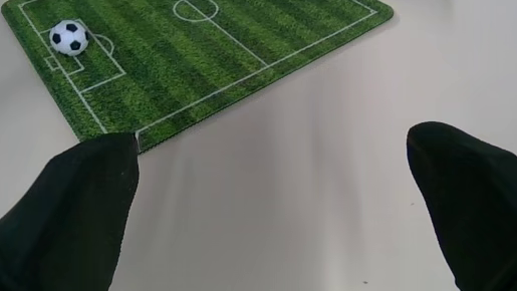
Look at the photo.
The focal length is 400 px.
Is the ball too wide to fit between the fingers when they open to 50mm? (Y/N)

N

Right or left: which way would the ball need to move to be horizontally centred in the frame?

right

